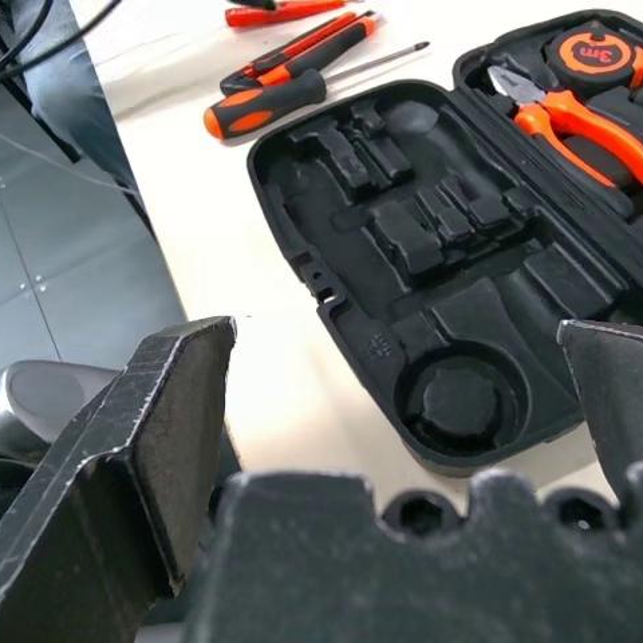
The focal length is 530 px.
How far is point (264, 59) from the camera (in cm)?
40.2
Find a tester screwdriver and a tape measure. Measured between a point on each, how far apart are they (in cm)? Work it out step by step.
Tester screwdriver: at (249, 110), depth ~ 36.5 cm
Tape measure: at (591, 59), depth ~ 34.0 cm
Gap across the image ~ 22.6 cm
Depth gap = 36.5 - 34.0 = 2.5 cm
Straight-line distance = sqrt(gap across the image**2 + depth gap**2) = sqrt(22.6**2 + 2.5**2) = 22.7 cm
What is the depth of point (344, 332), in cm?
25.6
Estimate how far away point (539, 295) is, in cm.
27.1
